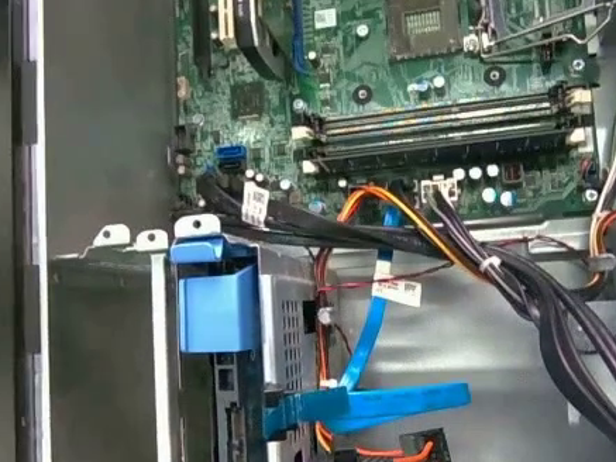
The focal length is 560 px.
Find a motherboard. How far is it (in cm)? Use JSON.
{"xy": [413, 58], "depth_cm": 32.4}
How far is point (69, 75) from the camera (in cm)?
24.5
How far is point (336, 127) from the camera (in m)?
0.325
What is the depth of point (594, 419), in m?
0.193
